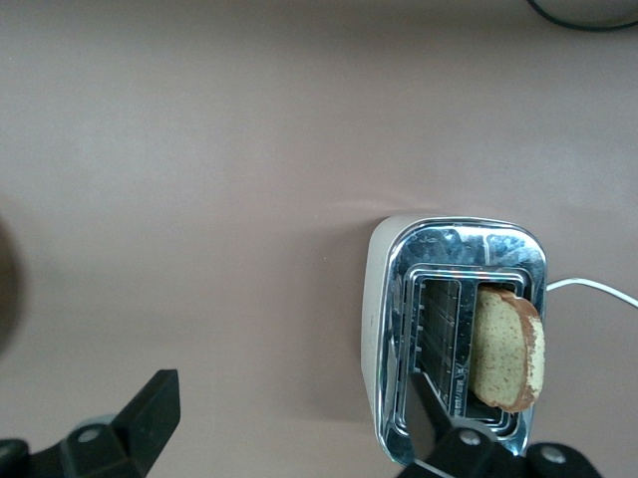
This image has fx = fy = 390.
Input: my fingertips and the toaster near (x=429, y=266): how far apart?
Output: 22.2 centimeters.
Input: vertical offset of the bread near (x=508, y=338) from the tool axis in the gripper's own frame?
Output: Down by 4.6 centimeters.
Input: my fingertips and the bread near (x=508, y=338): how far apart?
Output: 24.8 centimeters.
